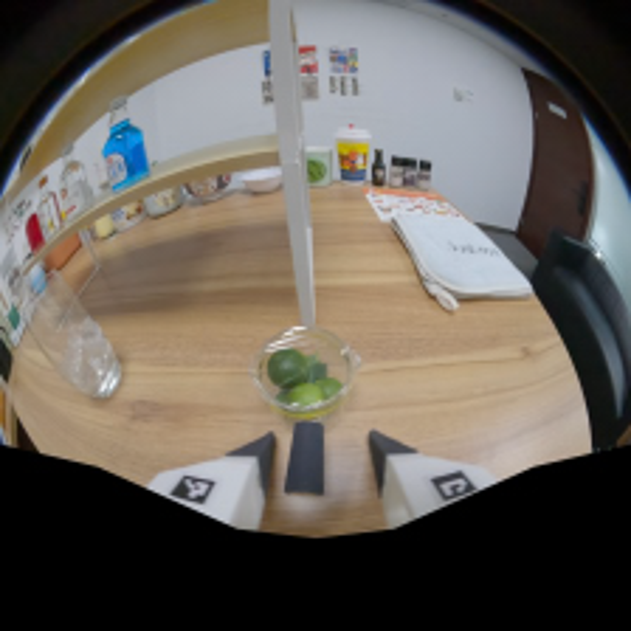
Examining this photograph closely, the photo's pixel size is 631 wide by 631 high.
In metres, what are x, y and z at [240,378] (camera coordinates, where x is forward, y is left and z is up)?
(0.198, 0.063, -0.052)

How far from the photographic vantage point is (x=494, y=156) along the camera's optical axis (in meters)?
1.376

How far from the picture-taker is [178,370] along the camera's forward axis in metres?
0.203

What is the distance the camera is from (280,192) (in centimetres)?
51.5

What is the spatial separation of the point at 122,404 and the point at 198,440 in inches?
4.00

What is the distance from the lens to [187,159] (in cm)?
17.0

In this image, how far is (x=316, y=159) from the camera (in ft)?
1.530

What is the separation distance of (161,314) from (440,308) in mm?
322

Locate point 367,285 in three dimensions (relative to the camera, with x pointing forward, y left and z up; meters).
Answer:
(0.272, -0.058, 0.035)

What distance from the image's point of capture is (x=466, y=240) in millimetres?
311

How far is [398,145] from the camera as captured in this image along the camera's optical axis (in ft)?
4.876

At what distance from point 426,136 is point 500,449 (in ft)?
6.974

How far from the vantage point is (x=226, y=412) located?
176mm

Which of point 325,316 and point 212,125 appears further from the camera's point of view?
point 212,125

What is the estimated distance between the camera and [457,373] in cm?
19.0

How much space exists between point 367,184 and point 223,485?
2.066 feet

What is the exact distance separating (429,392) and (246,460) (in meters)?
0.150

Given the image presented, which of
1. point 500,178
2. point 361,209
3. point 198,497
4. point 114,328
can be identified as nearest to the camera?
point 198,497

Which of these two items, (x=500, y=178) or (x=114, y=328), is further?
(x=500, y=178)

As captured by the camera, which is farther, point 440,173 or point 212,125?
point 440,173

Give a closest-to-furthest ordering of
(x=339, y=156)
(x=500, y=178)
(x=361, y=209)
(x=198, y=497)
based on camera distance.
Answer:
(x=198, y=497) → (x=361, y=209) → (x=339, y=156) → (x=500, y=178)

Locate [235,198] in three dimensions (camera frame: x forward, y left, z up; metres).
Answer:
(0.515, 0.191, 0.282)

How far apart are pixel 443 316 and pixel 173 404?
276mm
